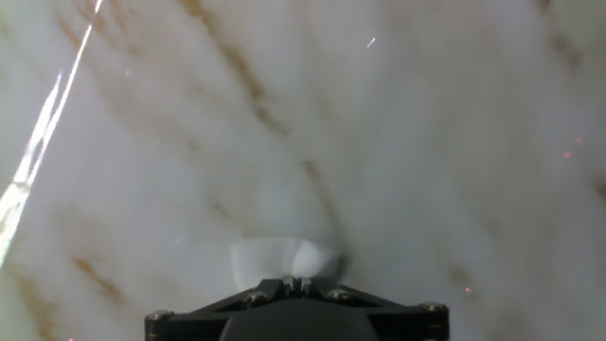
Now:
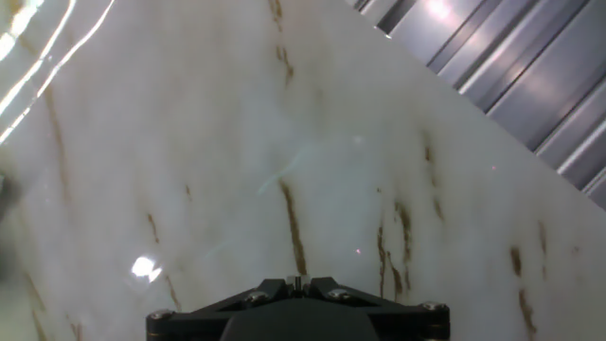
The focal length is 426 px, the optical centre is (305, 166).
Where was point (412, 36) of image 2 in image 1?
out of view
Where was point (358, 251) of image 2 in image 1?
out of view
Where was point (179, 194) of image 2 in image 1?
[480, 234]
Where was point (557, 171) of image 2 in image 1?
out of view
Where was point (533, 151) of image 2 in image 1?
out of view
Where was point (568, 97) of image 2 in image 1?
out of view
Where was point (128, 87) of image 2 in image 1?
[391, 139]
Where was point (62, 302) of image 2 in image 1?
out of view
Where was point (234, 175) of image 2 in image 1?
[535, 194]
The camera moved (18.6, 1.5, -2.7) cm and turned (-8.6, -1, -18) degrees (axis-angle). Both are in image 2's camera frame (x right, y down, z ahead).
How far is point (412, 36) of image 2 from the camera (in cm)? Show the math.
Match in image 1: out of view, so can't triangulate
Estimated depth ≈ 27.0 cm
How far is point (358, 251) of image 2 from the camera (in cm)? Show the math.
Match in image 1: out of view, so can't triangulate
Estimated depth ≈ 28.7 cm
